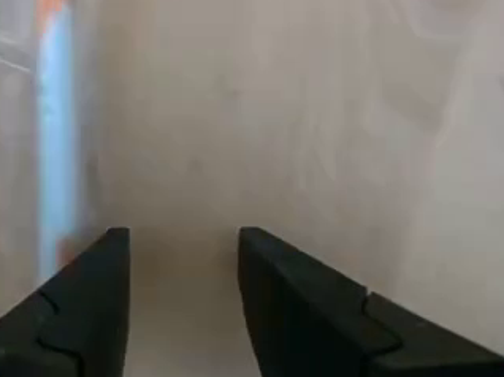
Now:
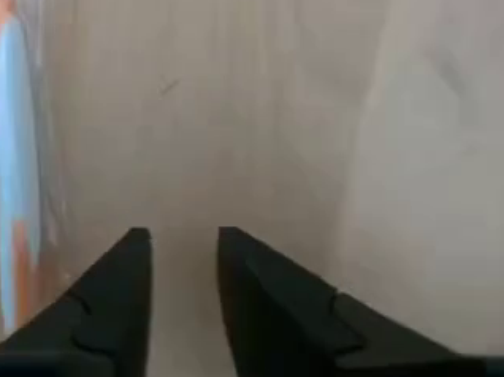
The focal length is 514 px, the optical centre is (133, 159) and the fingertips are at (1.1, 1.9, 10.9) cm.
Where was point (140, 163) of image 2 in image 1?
[188, 167]
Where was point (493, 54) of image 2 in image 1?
out of view
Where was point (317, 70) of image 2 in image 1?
[389, 91]
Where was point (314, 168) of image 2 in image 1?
[377, 189]
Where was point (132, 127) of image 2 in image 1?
[182, 129]
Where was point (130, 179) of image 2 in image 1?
[177, 183]
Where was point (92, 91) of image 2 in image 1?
[140, 87]
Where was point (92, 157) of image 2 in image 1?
[136, 157]
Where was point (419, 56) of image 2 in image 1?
[496, 87]
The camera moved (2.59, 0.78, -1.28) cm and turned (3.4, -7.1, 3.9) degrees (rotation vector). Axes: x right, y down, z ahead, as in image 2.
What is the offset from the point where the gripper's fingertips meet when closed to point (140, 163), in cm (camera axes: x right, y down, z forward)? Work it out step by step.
Same point in image 1: (188, 167)
Lens distortion: small
With the camera's turn undone = (188, 167) rotated by (-3.4, 7.1, -3.9) degrees = (255, 192)
Parallax in x = 255 - 140 = 115 px
Pixels from centre = 255 - 133 = 122 px
Depth = (focal length · move right - pixels from centre · move ahead) / parallax = (514 · 2.59 - 122 · (-1.28)) / 115 = (1331.26 - (-156.16)) / 115 = 1487.42 / 115 = 12.9 cm
Right of the camera = (x - centre x) · depth / focal length = (140 - 133) · 12.9 / 514 = 0.2 cm
Down from the camera = (y - centre y) · depth / focal length = (163 - 159) · 12.9 / 514 = 0.1 cm
Offset = (right, down, depth) - fingertips = (0.2, 0.1, 12.9) - (1.1, 1.9, 10.9) = (-0.9, -1.8, 2.0) cm
Between the fingers? no
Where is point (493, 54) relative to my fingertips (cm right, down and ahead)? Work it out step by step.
Same point in image 1: out of view, so can't triangulate
Estimated depth ≈ 10.7 cm
Right of the camera = (x - centre x) · depth / focal length = (493 - 133) · 10.7 / 514 = 7.5 cm
Down from the camera = (y - centre y) · depth / focal length = (54 - 159) · 10.7 / 514 = -2.2 cm
Offset = (right, down, depth) - fingertips = (7.5, -2.2, 10.7) - (1.1, 1.9, 10.9) = (6.4, -4.1, -0.2) cm
Between the fingers? no
